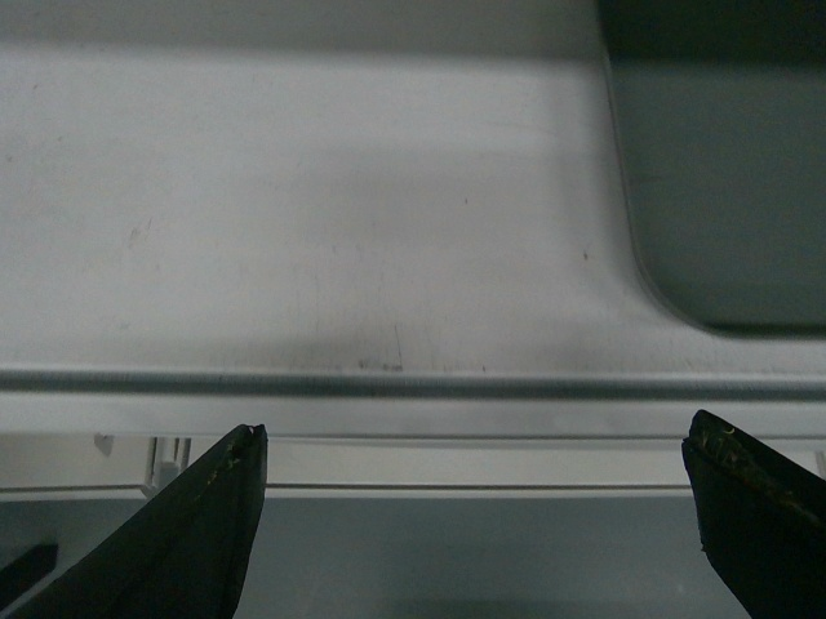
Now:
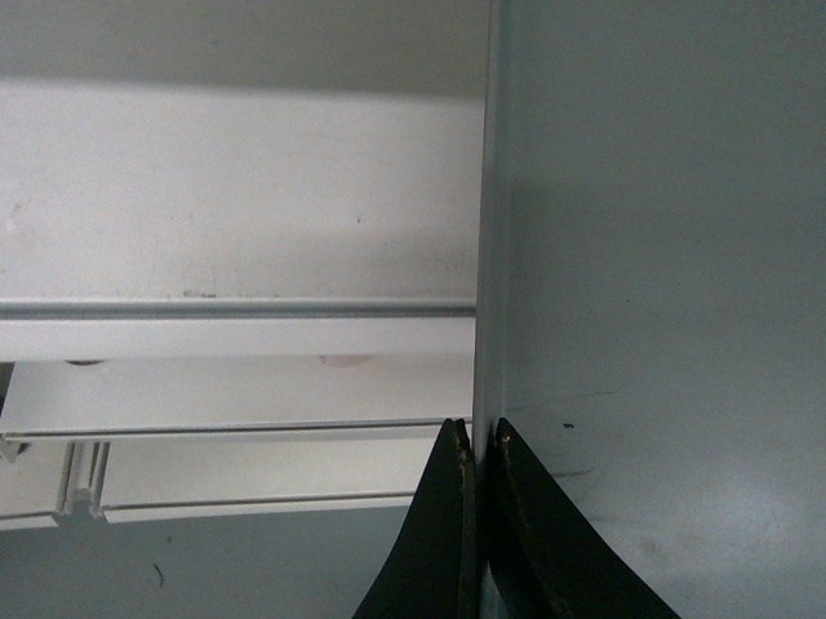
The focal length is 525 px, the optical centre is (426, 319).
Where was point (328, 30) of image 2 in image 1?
out of view
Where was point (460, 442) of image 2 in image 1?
on the gripper
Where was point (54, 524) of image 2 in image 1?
[143, 496]
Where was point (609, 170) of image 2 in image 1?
out of view
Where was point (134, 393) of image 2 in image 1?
hidden
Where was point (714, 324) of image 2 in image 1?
out of view
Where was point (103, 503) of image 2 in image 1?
hidden
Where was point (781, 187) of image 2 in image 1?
out of view
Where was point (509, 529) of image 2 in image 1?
on the gripper
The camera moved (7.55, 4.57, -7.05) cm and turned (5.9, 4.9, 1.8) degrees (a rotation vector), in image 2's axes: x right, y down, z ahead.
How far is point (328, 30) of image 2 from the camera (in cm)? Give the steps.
Match in image 1: out of view, so can't triangulate
Depth by eye ≈ 31.6 cm
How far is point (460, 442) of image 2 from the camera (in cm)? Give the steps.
Match in image 1: it moves with the camera, so can't triangulate
Depth by eye ≈ 8.6 cm
